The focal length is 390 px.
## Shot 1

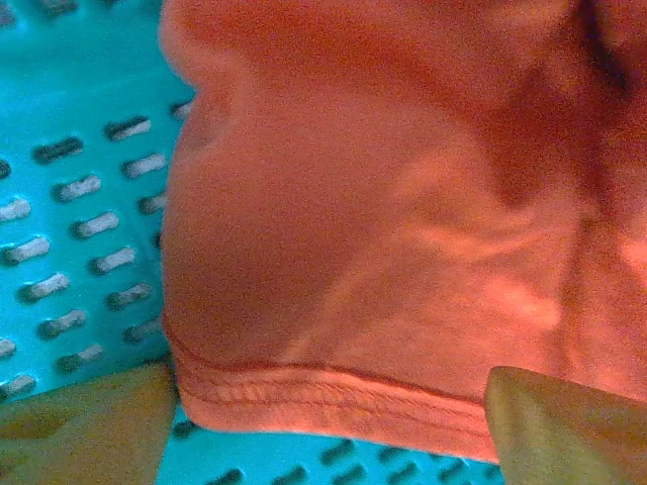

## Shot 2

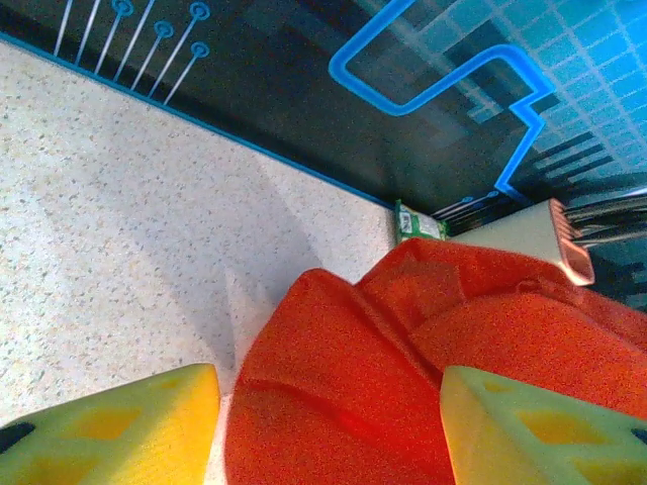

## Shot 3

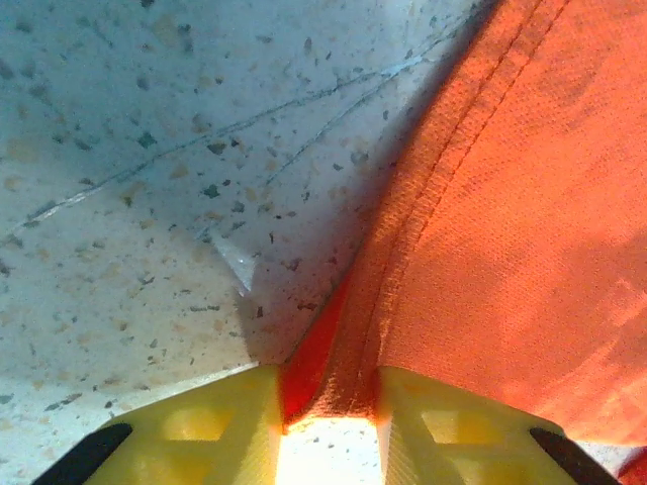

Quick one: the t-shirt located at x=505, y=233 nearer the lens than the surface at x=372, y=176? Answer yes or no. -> No.
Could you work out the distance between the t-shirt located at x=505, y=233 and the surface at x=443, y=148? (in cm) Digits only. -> 3.8
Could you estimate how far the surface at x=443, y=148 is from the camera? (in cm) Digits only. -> 8.3
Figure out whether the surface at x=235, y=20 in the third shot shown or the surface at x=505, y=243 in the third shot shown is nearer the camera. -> surface at x=235, y=20 in the third shot shown
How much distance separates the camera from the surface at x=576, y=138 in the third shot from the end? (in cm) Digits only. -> 10.9
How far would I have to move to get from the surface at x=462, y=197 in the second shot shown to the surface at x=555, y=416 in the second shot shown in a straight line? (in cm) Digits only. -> 65.8
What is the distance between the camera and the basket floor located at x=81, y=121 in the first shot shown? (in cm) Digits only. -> 8.9
